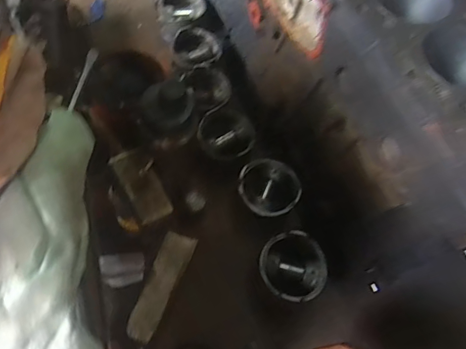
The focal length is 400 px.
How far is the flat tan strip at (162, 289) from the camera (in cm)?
60.7
